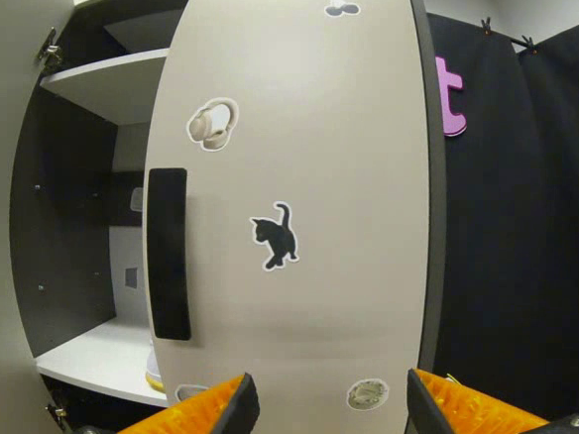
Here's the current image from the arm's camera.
Question: Give me the depth of the shoe cabinet at column 105, row 85. Use cm. Just the number.
Answer: 37.9

Question: Give me the depth of the cat sticker at column 275, row 235. Use cm. Just the number.
Answer: 25.5

Question: Give me the depth of point column 409, row 123. Use cm. Just the number.
Answer: 26.1

Question: Give me the depth of point column 276, row 411. Use cm. Just the number.
Answer: 25.2

Question: Give me the depth of point column 66, row 343. Use cm. Just the number.
Answer: 38.6

Question: Give me the depth of point column 96, row 210. Use cm. Just the number.
Answer: 53.2

Question: Of point column 516, row 416 and point column 550, row 135, which has the smaller depth?
Answer: point column 516, row 416

Question: what is distance of point column 559, row 160 to the camera
Use cm. Just the number.
Answer: 67.2

